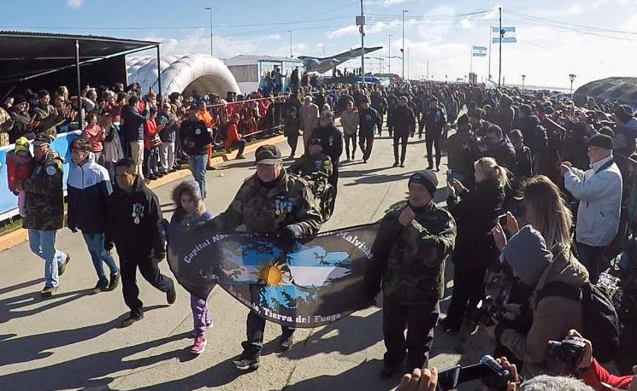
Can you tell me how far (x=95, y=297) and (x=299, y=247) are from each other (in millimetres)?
3179

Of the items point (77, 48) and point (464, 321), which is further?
point (77, 48)

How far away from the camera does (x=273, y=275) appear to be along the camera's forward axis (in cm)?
475

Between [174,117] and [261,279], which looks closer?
[261,279]

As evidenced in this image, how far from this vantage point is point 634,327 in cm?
455

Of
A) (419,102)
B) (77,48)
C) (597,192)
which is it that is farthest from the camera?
(419,102)

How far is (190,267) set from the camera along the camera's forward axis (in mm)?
4898

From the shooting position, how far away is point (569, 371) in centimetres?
251

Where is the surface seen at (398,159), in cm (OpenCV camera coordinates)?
(221, -98, 1611)

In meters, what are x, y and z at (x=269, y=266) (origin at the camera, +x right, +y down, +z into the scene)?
(-0.39, 0.57, 4.74)

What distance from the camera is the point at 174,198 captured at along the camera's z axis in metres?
5.26

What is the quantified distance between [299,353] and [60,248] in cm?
477

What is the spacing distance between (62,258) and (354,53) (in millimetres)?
59502

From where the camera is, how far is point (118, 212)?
573 centimetres

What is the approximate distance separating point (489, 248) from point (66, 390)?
391 centimetres

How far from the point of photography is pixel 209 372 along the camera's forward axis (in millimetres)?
5008

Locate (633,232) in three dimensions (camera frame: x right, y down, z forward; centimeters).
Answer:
(345, 40, 641)

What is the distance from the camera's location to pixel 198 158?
10.6m

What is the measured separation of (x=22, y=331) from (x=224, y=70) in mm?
26255

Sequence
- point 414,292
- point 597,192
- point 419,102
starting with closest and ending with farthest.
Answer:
point 414,292
point 597,192
point 419,102

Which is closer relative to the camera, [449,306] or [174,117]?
[449,306]

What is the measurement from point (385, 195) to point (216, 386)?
769 centimetres

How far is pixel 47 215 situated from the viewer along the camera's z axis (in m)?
6.48
